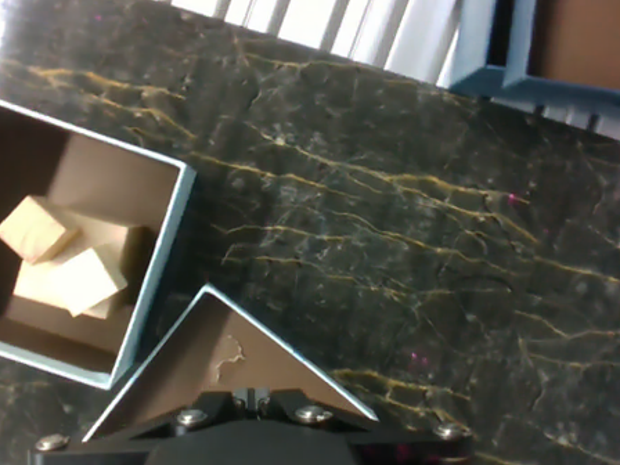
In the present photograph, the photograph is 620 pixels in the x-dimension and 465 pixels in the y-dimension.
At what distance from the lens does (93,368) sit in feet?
1.305

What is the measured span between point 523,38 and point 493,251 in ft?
0.518

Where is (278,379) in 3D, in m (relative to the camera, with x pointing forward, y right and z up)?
(0.448, -0.022, -0.105)

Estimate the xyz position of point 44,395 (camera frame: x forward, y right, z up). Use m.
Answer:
(0.441, -0.191, -0.117)

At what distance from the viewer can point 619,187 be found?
0.474 meters

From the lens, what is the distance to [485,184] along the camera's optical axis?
46.5 cm

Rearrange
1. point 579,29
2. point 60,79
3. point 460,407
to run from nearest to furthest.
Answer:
point 579,29, point 60,79, point 460,407

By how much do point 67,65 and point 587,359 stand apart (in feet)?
1.418

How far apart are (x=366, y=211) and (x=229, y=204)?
0.100 metres

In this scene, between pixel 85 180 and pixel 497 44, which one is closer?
pixel 497 44

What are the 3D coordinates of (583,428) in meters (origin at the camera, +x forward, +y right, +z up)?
(0.476, 0.198, -0.143)

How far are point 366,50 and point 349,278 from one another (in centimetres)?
16.6

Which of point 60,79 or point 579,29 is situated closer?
point 579,29

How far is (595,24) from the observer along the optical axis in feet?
1.255

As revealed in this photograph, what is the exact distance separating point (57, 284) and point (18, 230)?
39 mm

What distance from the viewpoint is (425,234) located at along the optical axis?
46.2 cm

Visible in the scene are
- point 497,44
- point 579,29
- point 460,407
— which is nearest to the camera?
point 579,29

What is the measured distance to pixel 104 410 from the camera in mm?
444

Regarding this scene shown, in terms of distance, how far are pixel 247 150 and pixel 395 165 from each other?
0.108m

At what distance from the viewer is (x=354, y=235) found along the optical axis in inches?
18.01

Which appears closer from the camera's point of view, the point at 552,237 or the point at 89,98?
the point at 89,98

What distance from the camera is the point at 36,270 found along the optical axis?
37.7cm

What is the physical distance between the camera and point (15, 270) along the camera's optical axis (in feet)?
1.427
